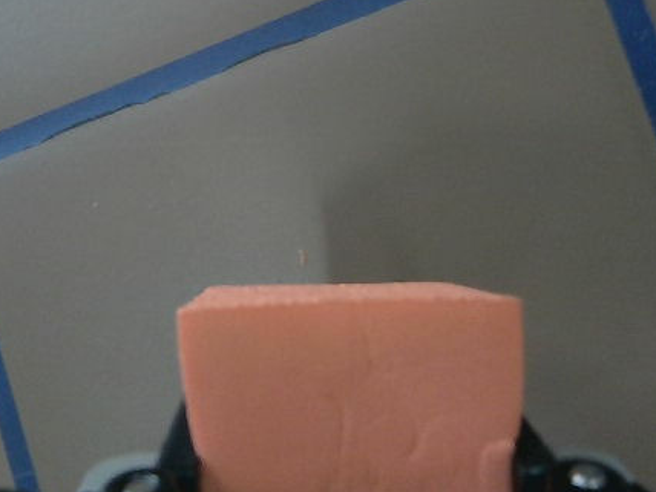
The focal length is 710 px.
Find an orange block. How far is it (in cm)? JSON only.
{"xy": [342, 400], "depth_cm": 12.6}
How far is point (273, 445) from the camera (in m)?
0.13
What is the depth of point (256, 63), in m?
0.24
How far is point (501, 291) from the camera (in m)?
0.21
